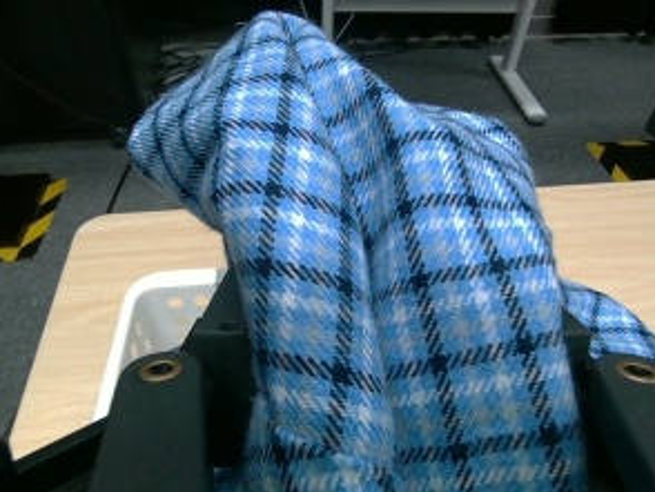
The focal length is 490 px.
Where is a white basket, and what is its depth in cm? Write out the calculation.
Location: (168, 297)
Endpoints: (98, 398), (187, 270)
Size in the image = √((187 - 98)² + (398 - 270)²) = 156 px
Physical size ≈ 8.1 cm
Distance from the camera = focal length × physical size / size in the image = 490 × 8.1 / 156 = 25.4 cm
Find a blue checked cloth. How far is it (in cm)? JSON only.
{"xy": [364, 192], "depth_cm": 7.0}
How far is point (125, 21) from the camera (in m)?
1.37
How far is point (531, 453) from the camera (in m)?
0.06
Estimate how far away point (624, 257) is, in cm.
39.2
